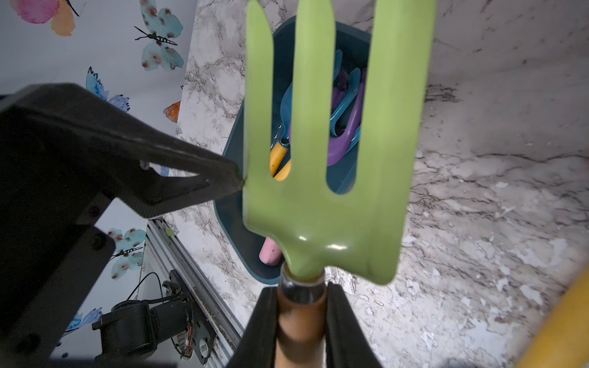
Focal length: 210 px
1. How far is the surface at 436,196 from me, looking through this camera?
18.2cm
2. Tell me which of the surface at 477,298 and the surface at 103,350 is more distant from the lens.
the surface at 103,350
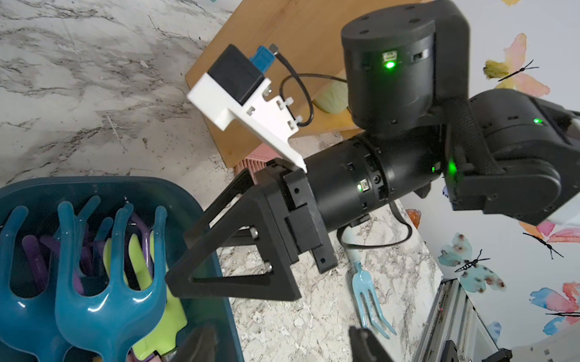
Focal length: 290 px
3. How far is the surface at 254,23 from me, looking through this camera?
35.4cm
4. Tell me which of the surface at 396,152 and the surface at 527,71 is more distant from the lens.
the surface at 527,71
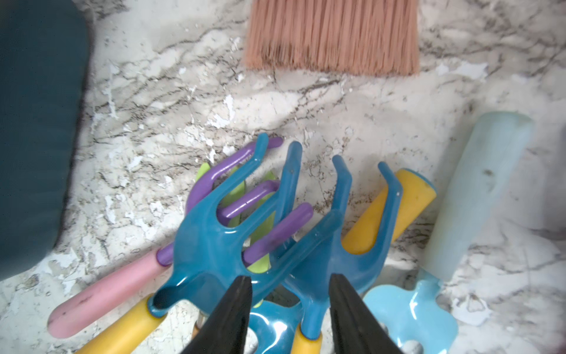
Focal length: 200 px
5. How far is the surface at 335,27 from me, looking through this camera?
13.9cm
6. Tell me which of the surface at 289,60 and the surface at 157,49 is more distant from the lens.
the surface at 157,49
